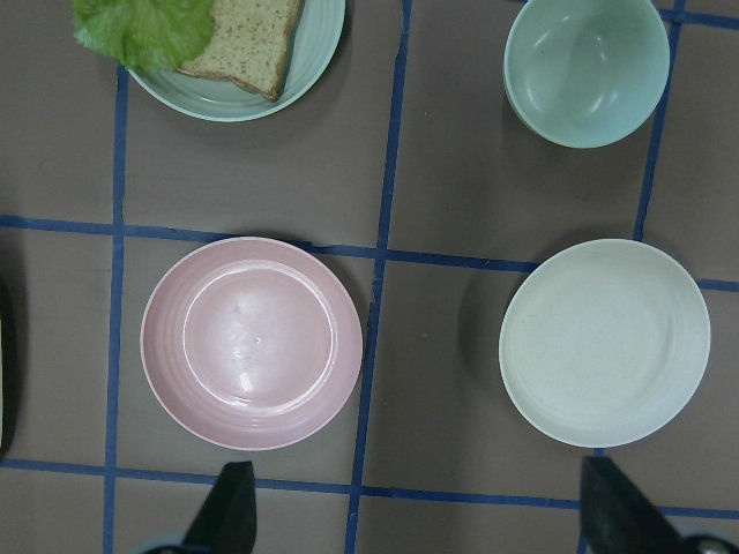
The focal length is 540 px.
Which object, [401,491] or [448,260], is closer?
[448,260]

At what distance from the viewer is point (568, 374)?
0.522 meters

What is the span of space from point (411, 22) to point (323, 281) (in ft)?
0.802

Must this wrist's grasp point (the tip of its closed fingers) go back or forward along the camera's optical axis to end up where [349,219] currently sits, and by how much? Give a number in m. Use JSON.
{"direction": "forward", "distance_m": 0.340}

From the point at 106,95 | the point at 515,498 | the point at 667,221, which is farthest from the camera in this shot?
the point at 515,498

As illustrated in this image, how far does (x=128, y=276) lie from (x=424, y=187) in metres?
0.288

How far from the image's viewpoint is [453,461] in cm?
53.9

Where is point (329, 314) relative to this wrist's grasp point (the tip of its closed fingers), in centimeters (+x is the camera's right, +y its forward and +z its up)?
(-5.3, 34.9, 2.4)

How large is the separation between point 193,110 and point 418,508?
17.26 inches

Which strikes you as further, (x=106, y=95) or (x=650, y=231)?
(x=650, y=231)

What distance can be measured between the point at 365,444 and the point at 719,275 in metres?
0.386

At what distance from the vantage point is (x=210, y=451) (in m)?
0.530

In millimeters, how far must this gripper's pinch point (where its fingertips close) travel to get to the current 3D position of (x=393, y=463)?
399

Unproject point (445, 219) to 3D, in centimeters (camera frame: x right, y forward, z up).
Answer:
(6.8, 50.3, 5.6)

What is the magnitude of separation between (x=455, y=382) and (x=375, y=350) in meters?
0.085

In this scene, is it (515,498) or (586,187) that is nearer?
(586,187)

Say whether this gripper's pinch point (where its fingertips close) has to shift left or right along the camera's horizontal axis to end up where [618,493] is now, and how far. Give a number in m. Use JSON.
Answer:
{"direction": "right", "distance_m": 0.045}

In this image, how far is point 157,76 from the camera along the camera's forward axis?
0.463 metres

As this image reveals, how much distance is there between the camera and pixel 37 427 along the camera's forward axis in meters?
0.518

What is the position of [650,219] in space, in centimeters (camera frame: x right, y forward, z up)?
(26.5, 51.0, 5.7)

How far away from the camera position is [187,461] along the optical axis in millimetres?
530

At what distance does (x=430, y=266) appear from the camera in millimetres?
509

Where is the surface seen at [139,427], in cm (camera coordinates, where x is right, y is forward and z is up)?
(-22.8, 52.3, -14.5)

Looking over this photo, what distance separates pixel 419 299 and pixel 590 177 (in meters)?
0.197

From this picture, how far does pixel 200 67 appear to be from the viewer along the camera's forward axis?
17.86 inches

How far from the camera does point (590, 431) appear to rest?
1.719ft

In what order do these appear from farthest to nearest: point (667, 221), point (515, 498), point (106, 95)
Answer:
point (515, 498)
point (667, 221)
point (106, 95)
